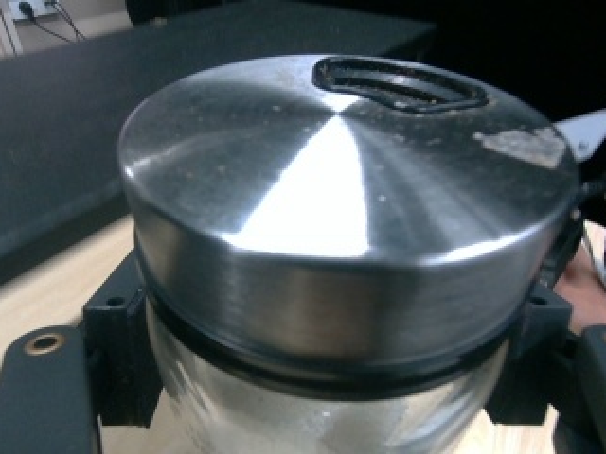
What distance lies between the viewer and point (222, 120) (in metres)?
0.067

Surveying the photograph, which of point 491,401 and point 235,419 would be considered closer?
point 235,419

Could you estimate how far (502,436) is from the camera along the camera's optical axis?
0.302 metres

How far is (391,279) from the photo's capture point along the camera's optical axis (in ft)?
0.161

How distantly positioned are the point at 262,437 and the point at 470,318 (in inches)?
1.45

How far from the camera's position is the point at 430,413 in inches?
2.59

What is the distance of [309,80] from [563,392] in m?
0.074

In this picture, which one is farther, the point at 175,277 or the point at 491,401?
the point at 491,401

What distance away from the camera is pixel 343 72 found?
0.082 meters

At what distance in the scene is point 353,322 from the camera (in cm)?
5.3

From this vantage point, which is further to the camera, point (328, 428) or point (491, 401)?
point (491, 401)

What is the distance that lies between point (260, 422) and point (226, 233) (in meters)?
0.033

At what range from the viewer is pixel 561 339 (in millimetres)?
81

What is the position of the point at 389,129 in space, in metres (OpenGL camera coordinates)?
(0.014, 0.016, -0.067)

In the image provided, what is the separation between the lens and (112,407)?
0.256 feet

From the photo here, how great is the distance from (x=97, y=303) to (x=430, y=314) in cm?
5.6

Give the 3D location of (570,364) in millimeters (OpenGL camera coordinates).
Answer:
(47, -24, -76)

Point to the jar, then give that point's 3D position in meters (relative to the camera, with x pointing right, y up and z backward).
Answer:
(343,216), at (0.005, 0.001, -0.052)
